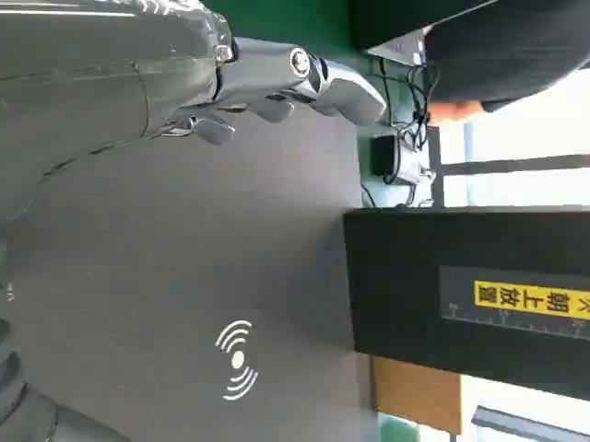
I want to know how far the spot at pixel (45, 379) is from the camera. 155 mm
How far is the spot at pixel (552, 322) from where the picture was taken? 275 mm
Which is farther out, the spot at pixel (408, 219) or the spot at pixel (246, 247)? The spot at pixel (408, 219)
